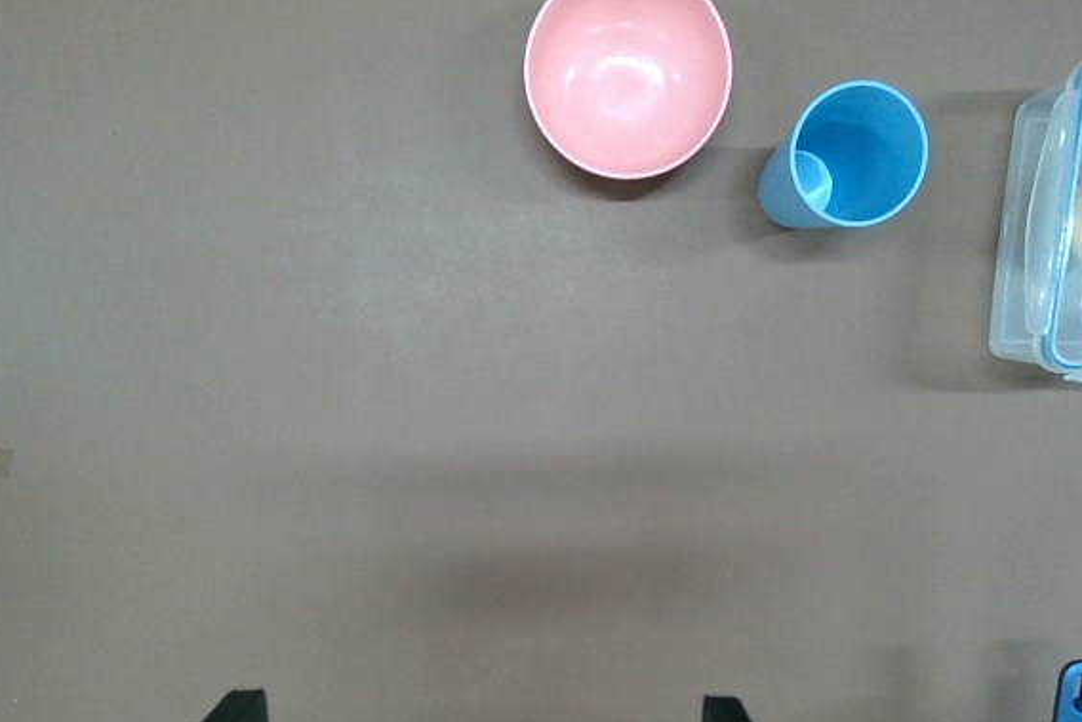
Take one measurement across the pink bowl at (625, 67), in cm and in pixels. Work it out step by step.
Actual size ≈ 13.5 cm
Edges: (524, 80), (730, 80)
Size in the image = 730 - 524 = 206 px
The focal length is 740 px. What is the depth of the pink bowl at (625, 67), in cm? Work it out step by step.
Distance = focal length * actual size / size in the image = 740 * 13.5 / 206 = 48.5 cm
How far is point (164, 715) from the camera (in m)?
0.587
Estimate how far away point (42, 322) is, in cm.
54.1
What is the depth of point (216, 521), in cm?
56.5
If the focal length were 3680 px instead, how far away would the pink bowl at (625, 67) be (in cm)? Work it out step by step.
Distance = focal length * actual size / size in the image = 3680 * 13.5 / 206 = 241.2 cm
